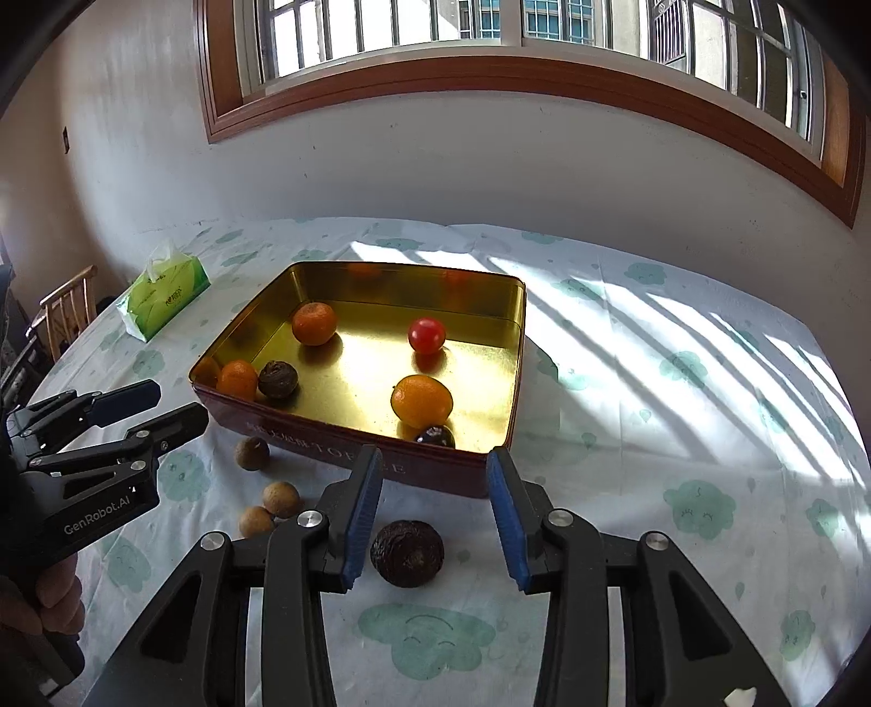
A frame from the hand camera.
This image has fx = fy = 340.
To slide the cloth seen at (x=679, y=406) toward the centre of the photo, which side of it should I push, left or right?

right

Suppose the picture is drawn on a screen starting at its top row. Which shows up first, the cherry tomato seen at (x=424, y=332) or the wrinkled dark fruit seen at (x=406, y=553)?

the cherry tomato

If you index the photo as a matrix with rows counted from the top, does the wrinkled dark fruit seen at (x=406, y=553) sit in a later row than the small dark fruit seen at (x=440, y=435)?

yes

